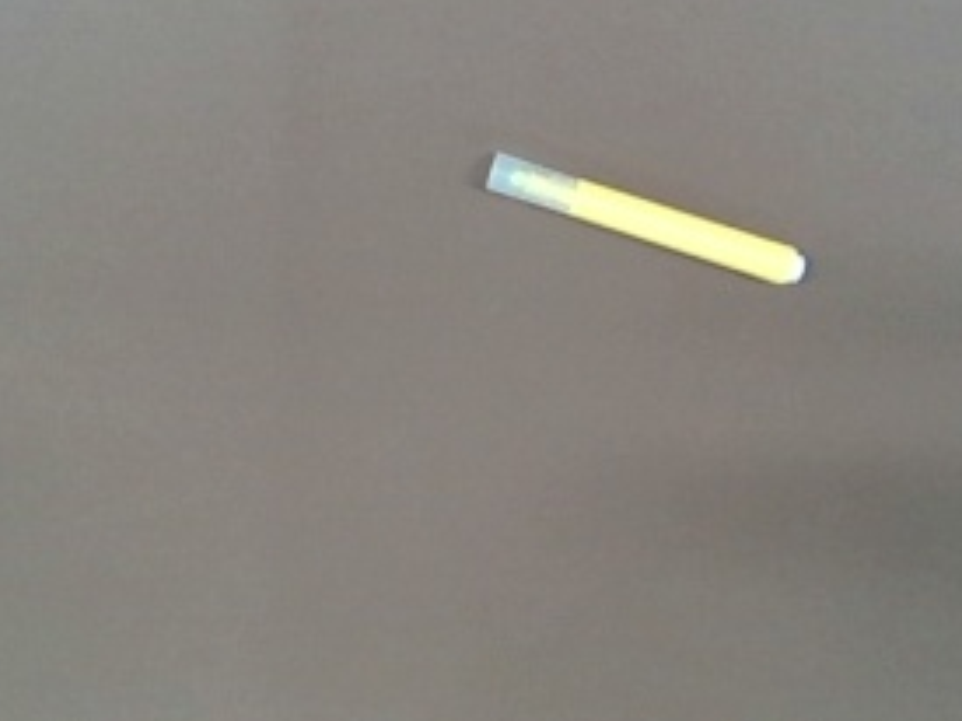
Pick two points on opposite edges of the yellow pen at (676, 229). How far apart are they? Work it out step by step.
Actual size ≈ 13.7 cm
Endpoints: (484, 167), (806, 272)
Size in the image = √((806 − 484)² + (272 − 167)²) = 339 px
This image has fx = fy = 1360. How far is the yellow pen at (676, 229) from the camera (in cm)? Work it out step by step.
Depth = focal length × actual size ÷ size in the image = 1360 × 13.7 ÷ 339 = 55.0 cm
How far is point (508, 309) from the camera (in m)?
0.558
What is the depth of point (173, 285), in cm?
56.0
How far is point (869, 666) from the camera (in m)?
0.589
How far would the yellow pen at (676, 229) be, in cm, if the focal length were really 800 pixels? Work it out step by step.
Depth = focal length × actual size ÷ size in the image = 800 × 13.7 ÷ 339 = 32.3 cm
